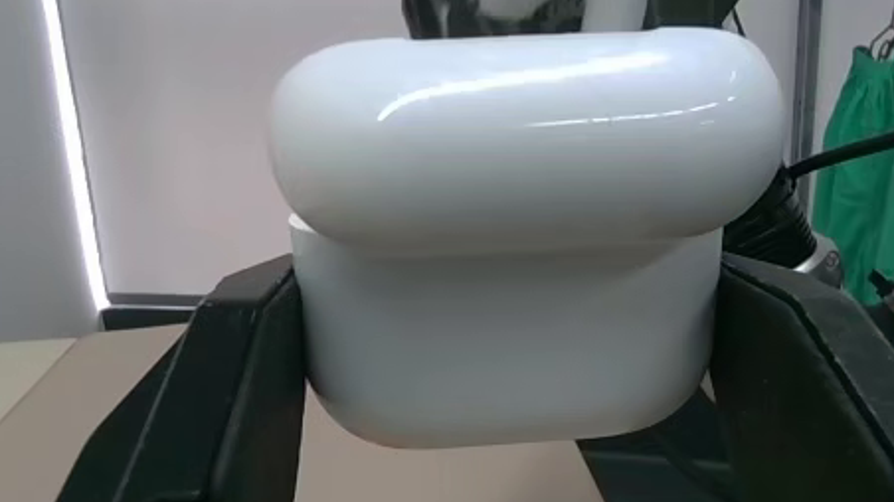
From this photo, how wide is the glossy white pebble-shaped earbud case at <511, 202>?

Best guess: 4.6 centimetres.

